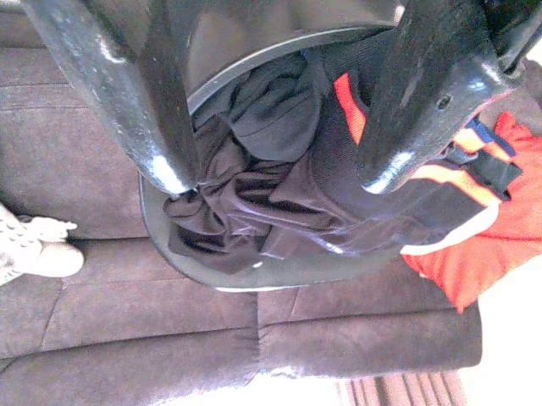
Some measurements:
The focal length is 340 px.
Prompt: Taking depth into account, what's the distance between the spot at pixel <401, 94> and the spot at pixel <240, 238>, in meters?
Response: 0.300 m

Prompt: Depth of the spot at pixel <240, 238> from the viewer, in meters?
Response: 0.363 m

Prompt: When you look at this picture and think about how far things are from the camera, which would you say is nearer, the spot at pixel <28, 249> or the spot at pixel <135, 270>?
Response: The spot at pixel <28, 249>

